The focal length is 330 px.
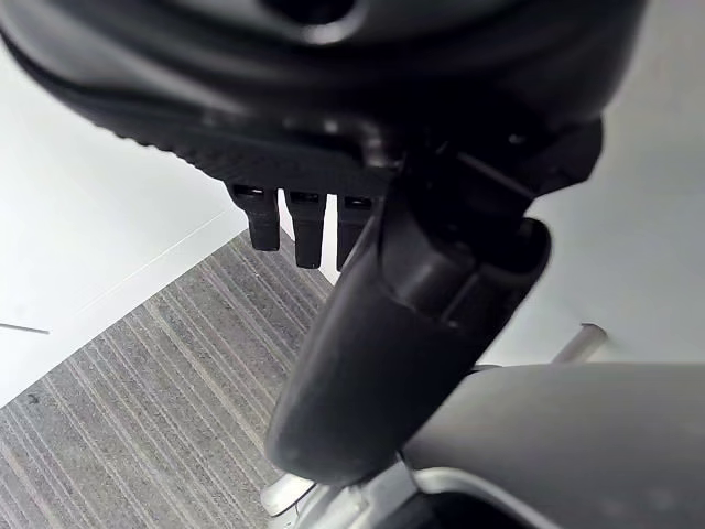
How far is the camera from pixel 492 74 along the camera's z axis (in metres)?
0.044

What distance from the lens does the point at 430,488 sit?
6.6cm

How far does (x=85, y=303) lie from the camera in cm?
56.6

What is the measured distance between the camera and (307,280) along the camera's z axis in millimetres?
717

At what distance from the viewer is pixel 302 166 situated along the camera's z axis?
0.203 feet

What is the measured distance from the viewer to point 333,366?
61 millimetres

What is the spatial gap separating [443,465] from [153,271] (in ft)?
2.298

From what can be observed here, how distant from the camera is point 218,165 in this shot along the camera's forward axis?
0.217 feet

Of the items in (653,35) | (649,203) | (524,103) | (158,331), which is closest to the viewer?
(524,103)

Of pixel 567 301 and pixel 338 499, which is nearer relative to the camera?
pixel 338 499

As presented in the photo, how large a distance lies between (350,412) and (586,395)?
1.90 inches

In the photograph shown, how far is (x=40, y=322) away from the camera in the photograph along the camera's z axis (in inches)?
20.67

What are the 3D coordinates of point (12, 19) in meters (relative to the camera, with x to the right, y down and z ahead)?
(-0.047, -0.034, 0.042)

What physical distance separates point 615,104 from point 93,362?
85.0 centimetres

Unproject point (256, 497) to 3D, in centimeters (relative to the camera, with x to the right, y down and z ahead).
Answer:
(-20.5, 40.1, 61.3)

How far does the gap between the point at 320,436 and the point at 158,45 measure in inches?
2.82

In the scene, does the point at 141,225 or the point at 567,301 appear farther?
the point at 141,225

